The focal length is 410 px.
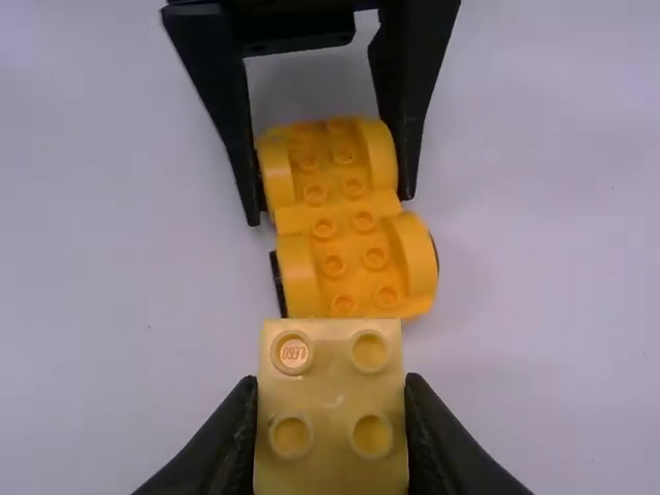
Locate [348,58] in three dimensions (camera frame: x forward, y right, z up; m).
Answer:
(0.223, 0.009, 0.107)

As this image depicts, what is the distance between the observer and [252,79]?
21.4 cm

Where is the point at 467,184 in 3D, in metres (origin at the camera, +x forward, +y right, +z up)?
(0.196, 0.066, 0.033)

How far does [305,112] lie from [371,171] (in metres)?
0.07

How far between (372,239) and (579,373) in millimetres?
104

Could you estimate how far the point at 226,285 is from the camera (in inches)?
6.75

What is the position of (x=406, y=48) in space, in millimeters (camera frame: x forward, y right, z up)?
(138, 26, 70)

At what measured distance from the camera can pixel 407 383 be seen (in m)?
0.09

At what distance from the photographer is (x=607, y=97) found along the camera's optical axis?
0.730 feet

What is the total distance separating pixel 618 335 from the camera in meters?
0.17

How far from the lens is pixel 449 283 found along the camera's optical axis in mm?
177

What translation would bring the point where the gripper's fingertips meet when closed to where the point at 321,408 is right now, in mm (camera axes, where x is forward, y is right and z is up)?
(-9, -3, 1)

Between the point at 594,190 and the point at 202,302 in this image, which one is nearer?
the point at 202,302

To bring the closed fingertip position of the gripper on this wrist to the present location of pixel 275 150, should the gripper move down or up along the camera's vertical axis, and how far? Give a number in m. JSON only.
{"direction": "up", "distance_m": 0.074}

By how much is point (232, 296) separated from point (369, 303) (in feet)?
0.20

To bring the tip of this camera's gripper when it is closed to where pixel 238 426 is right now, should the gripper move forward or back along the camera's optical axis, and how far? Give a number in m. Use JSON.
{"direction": "back", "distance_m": 0.025}

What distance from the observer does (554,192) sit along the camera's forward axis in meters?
0.20

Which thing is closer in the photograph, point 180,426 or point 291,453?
point 291,453

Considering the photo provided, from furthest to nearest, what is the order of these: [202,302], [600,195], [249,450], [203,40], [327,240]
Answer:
[600,195]
[202,302]
[327,240]
[203,40]
[249,450]

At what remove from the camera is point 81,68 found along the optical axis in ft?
0.69

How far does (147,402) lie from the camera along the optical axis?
153mm

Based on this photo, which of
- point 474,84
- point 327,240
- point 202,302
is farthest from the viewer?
point 474,84

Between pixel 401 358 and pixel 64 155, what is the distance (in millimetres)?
188

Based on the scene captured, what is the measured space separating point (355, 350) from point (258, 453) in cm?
2.9

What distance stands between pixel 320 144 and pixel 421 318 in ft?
0.27

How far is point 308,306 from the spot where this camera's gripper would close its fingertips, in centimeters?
4.6

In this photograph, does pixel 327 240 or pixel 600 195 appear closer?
pixel 327 240
